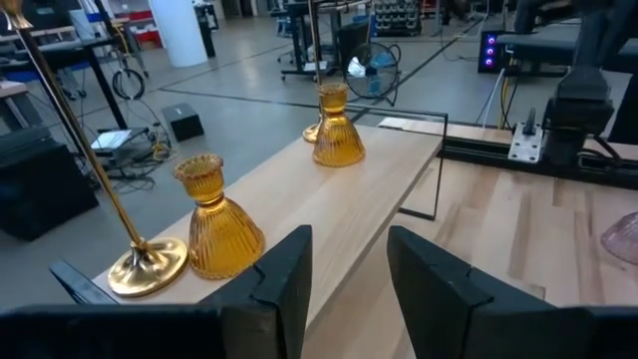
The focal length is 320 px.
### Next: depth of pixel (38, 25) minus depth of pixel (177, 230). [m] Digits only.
2.2

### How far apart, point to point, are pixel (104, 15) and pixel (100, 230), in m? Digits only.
2.0

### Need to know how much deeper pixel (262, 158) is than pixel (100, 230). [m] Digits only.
0.6

